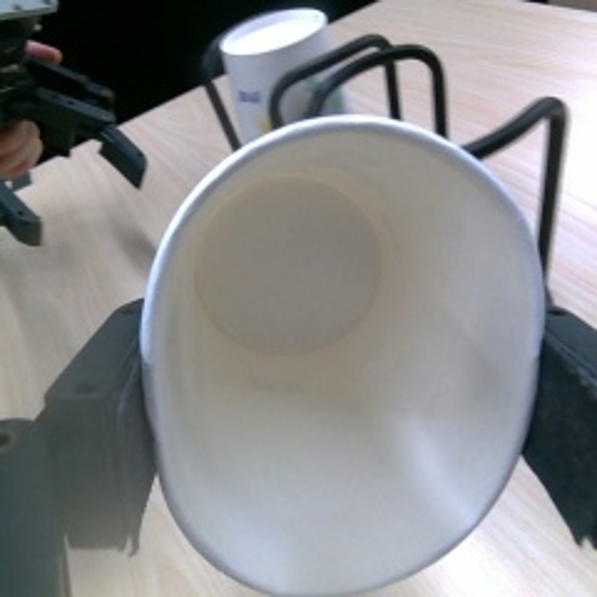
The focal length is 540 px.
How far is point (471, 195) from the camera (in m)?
0.083
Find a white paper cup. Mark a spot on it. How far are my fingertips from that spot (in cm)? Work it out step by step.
Where the fingertips would meet: pixel (330, 329), depth ≈ 11.2 cm
White paper cup: pixel (344, 307), depth ≈ 14.6 cm
Ahead = object depth - fingertip depth = 14.6 - 11.2 = 3.4 cm
Right of the fingertips ≈ 0.7 cm
Down from the fingertips ≈ -0.4 cm
Straight-line distance = sqrt(ahead^2 + right^2 + down^2) = sqrt(3.4^2 + 0.7^2 + (-0.4)^2) = 3.5 cm
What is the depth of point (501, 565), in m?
0.196
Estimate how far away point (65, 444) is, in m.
0.067
